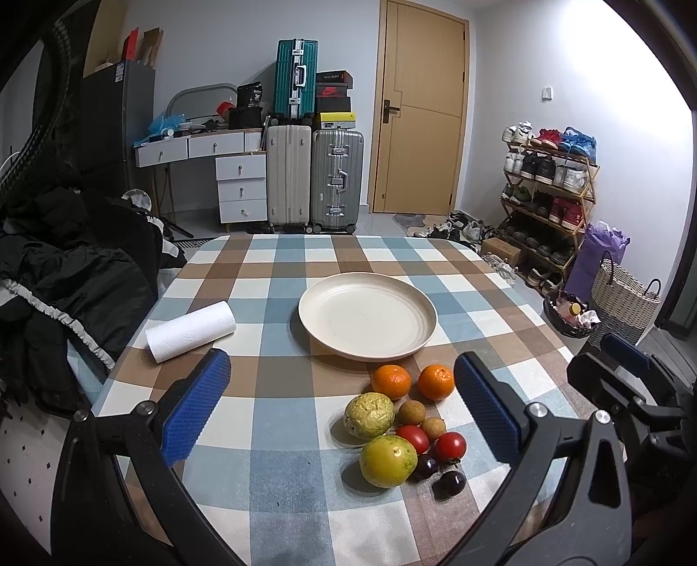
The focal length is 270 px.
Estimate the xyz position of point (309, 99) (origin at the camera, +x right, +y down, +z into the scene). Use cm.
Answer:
(-25.7, -137.4, 177.8)

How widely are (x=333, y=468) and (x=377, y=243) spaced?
601 mm

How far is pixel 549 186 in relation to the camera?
1.364 meters

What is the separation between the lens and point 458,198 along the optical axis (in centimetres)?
283.9

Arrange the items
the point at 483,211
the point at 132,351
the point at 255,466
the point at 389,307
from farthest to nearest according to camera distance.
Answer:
the point at 483,211 > the point at 389,307 > the point at 132,351 > the point at 255,466

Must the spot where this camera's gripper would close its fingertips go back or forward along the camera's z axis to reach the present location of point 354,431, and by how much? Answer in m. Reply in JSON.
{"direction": "forward", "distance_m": 0.105}

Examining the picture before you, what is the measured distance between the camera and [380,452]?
0.192 meters

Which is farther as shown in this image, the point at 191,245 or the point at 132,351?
the point at 191,245

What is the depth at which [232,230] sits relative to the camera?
2126 mm

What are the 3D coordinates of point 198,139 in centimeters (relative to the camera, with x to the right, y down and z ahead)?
(-108.7, -101.8, 163.7)

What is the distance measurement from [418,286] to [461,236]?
1.932 m

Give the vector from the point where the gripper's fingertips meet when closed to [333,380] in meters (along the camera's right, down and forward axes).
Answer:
(-0.011, 0.104, 0.200)

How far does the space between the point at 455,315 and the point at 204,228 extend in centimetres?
228.7

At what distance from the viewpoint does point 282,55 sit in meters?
1.563

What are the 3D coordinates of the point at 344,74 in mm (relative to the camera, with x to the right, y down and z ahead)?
(22, -1687, 1803)

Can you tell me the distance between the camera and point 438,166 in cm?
261.3

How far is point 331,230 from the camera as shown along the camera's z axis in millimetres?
2199

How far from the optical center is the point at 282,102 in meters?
1.764

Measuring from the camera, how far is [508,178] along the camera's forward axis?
1754 millimetres

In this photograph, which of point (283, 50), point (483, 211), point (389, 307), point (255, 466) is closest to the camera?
point (255, 466)

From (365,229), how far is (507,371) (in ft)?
6.855

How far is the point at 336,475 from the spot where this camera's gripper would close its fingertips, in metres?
0.188

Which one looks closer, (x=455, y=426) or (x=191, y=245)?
(x=455, y=426)

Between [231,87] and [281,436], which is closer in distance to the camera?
[281,436]

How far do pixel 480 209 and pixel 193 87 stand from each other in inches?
123.29

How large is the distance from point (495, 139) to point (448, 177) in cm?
71.7

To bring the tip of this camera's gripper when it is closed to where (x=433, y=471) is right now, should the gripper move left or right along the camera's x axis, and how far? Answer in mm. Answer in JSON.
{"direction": "right", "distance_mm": 91}
